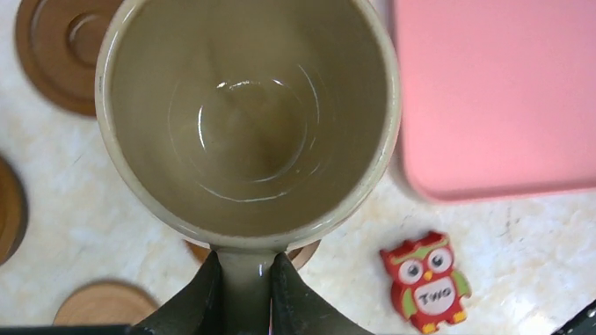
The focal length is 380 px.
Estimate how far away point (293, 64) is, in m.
0.138
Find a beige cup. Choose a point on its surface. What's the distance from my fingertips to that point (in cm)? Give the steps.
Where the fingertips would meet: at (248, 260), depth: about 14.9 cm
Beige cup: at (249, 96), depth: about 14.9 cm
Forward = object depth - fingertip depth = 14.9 - 14.9 = 0.0 cm
Right of the fingertips: about 0.0 cm
Down from the fingertips: about -6.4 cm
Total distance = sqrt(forward^2 + right^2 + down^2) = sqrt(0.0^2 + 0.0^2 + (-6.4)^2) = 6.4 cm
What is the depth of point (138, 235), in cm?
29.2
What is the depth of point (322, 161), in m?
0.134
